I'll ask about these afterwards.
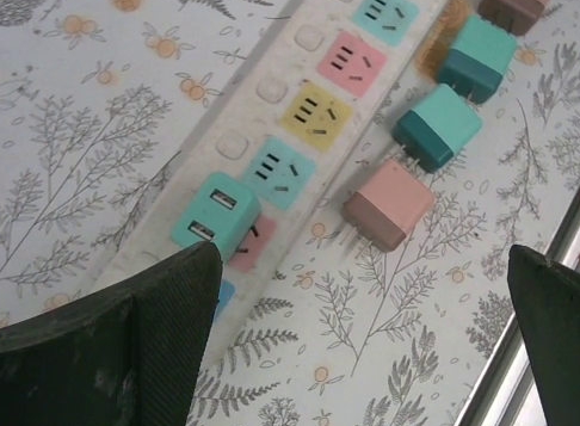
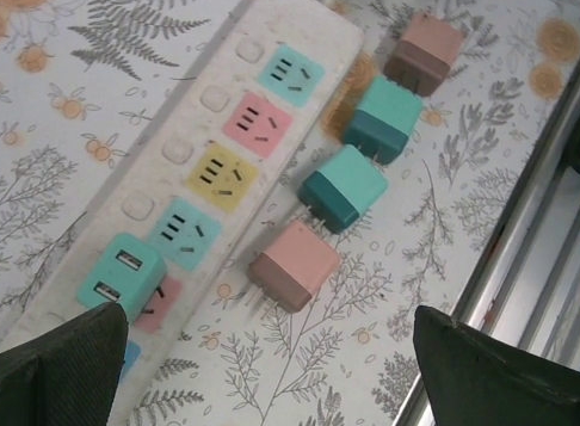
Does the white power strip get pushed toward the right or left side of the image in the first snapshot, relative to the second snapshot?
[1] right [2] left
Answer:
[1] right
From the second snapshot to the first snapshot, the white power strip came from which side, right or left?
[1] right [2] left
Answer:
[2] left
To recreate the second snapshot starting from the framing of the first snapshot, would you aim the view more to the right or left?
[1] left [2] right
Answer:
[2] right
